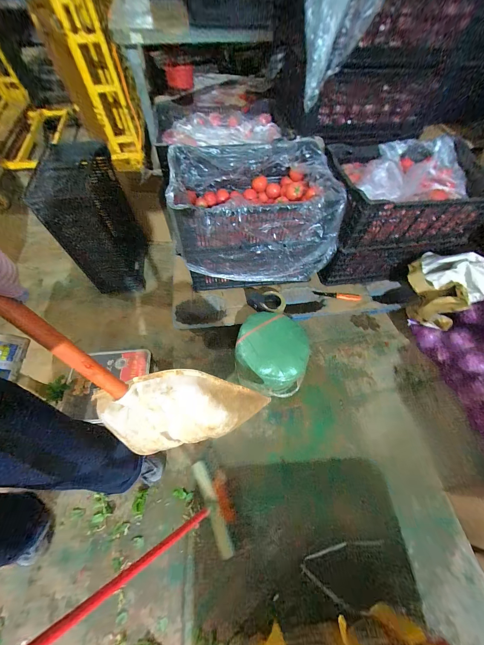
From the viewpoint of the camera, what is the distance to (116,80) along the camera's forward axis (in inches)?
53.54

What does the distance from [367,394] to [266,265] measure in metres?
0.751

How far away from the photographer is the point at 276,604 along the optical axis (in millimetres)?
796

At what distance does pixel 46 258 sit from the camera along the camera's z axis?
1.473m

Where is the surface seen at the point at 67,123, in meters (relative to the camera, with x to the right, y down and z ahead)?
(-1.412, -1.609, 1.996)

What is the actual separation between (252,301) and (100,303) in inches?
33.91

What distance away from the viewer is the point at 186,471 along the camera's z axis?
97.3 cm

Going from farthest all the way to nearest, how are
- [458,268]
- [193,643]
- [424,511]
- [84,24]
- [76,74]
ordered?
[76,74] > [84,24] > [458,268] > [424,511] > [193,643]

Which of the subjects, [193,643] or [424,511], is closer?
[193,643]

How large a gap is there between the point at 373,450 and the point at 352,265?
2.616 ft

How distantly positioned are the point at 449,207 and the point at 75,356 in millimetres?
1253

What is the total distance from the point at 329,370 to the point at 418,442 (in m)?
0.444

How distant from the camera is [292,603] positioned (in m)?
0.794

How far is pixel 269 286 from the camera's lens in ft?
4.084

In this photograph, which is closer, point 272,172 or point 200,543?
point 200,543

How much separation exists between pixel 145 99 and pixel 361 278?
1.531 m

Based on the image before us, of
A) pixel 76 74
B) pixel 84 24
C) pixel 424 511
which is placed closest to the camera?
pixel 424 511

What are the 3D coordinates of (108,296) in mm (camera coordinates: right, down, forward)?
(-759, -147, 1409)

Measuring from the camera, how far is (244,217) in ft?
2.866

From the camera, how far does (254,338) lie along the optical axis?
1.004m

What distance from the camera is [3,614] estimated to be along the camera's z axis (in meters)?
0.796

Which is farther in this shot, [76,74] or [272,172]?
[76,74]

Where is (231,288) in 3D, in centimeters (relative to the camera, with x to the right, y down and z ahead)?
(-5.2, -17.0, 122.7)
